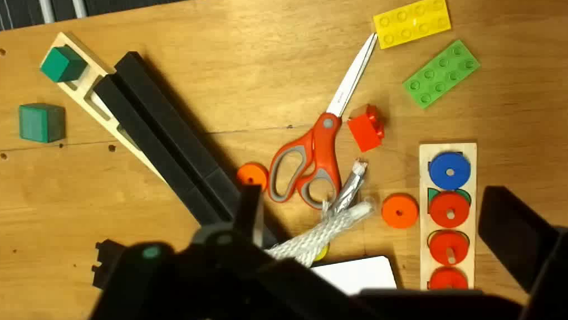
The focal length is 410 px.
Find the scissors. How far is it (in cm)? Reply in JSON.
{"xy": [313, 145], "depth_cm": 42.7}
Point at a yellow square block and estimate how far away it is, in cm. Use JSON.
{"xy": [417, 19], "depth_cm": 37.5}
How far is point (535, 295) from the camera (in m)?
0.087
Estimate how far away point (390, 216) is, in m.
0.427
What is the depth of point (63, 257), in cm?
54.1
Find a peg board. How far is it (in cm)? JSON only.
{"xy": [430, 149], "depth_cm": 40.4}
